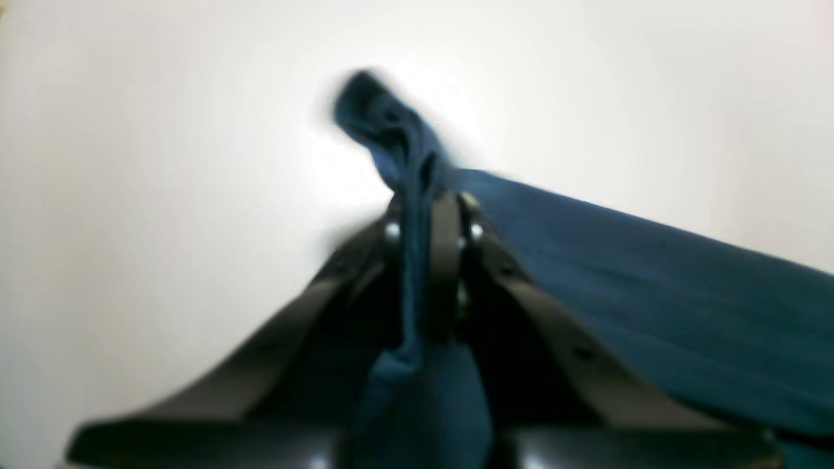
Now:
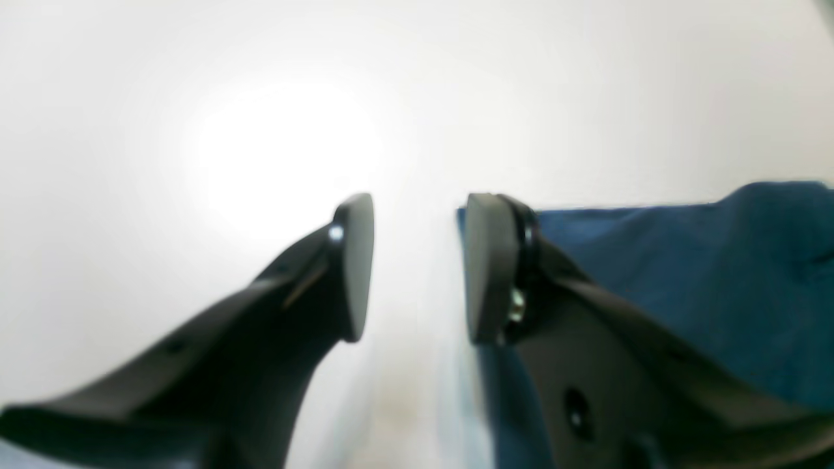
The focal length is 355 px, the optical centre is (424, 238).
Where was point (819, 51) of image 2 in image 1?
out of view
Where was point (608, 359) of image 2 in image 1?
on the gripper
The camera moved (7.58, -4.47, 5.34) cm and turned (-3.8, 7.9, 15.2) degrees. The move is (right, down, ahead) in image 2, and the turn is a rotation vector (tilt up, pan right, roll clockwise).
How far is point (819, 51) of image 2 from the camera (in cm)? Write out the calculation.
Same point in image 1: out of view, so can't triangulate
Depth ≈ 27.6 cm
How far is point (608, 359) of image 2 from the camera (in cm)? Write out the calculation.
Same point in image 1: it moves with the camera, so can't triangulate
Depth ≈ 6.3 cm
